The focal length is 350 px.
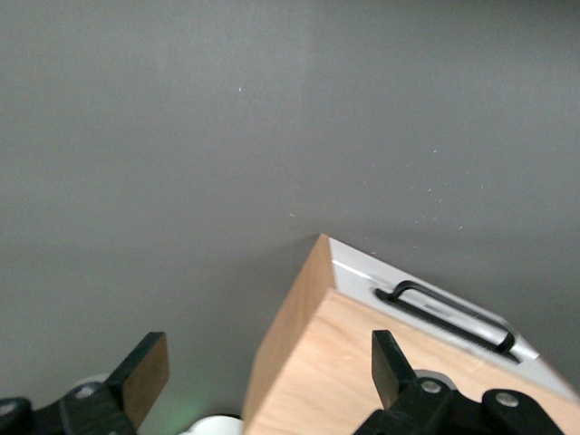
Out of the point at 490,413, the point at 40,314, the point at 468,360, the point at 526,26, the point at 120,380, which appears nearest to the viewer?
the point at 490,413

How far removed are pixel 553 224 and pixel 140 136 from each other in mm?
661

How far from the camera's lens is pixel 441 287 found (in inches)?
23.02

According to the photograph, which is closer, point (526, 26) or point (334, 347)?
point (334, 347)

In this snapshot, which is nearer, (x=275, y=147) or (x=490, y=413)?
(x=490, y=413)

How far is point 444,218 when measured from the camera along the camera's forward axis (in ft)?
1.822

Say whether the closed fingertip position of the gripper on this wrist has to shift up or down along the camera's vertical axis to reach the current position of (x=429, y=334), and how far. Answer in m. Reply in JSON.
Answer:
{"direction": "down", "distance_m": 0.061}

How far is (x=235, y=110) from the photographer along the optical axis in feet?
1.722

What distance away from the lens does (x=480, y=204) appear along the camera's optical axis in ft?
1.795

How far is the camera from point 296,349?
1.268 ft

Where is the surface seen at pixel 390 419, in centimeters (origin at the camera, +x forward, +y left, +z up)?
(8.5, -2.4, -4.8)

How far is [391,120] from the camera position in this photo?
52.0cm

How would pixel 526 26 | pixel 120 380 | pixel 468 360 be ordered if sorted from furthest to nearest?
pixel 526 26
pixel 468 360
pixel 120 380

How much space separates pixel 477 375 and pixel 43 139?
68.7cm

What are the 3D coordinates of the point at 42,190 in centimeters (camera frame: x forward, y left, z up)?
(57.1, 41.1, 5.0)

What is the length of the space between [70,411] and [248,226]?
478mm

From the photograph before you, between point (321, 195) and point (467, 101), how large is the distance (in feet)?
0.829

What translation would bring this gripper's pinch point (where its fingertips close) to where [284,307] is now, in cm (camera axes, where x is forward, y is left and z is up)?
(41.9, 0.4, -8.1)

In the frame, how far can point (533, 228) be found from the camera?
0.554m

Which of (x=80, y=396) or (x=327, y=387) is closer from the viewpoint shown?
(x=80, y=396)

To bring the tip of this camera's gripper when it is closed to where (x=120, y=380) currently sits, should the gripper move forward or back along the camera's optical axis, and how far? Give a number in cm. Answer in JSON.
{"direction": "back", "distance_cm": 4.9}

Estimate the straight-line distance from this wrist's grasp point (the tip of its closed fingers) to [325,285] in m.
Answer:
0.231

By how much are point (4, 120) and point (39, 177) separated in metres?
0.096

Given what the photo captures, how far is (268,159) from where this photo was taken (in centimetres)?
54.3

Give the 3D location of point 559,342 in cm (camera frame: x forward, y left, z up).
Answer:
(60.2, -46.1, -20.9)

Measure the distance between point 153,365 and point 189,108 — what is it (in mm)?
462

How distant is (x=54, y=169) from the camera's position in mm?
560
